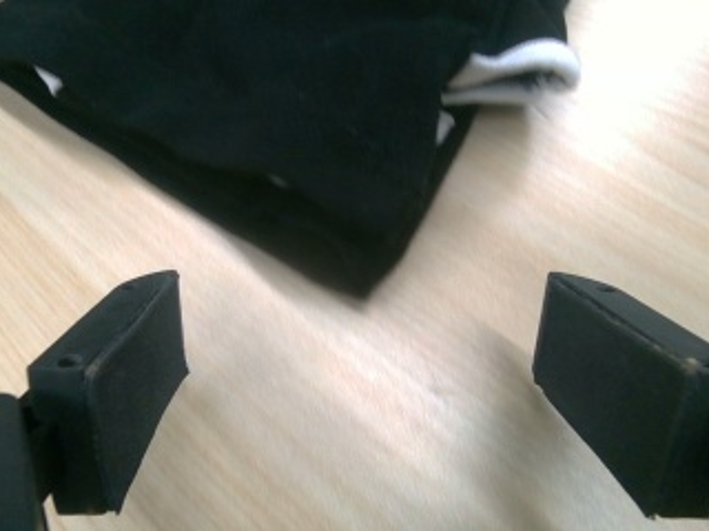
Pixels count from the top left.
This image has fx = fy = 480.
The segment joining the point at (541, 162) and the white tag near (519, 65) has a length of 2.9 cm.
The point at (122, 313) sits 7.2 cm from the camera.
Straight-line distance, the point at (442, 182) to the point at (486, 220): 1.7 cm.
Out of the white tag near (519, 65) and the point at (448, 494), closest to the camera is the point at (448, 494).
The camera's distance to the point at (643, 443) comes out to 7.1 cm.
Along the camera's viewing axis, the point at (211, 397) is 11.0 cm out.
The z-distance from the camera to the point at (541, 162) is 14.9 cm.
